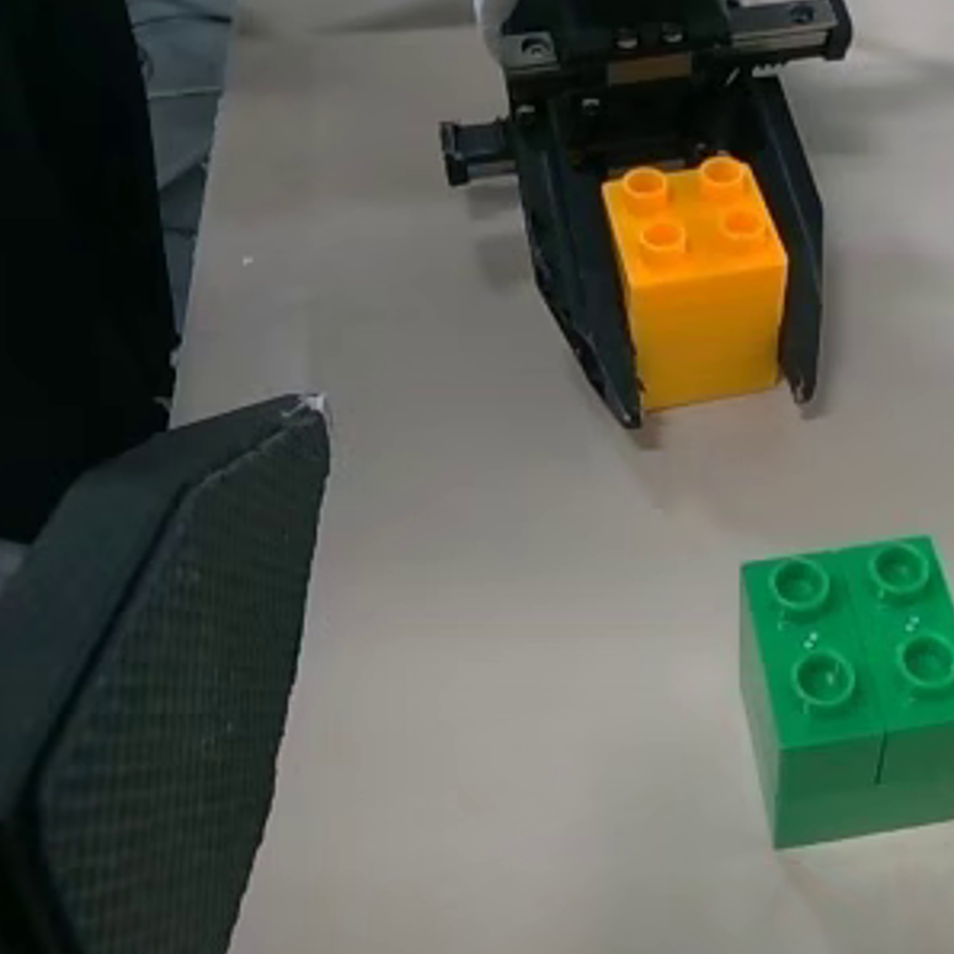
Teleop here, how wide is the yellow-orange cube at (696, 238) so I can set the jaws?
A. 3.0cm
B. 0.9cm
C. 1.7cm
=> A
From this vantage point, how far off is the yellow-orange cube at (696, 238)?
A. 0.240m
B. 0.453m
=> A
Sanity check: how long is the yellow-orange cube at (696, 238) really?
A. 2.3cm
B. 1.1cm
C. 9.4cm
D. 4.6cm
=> D
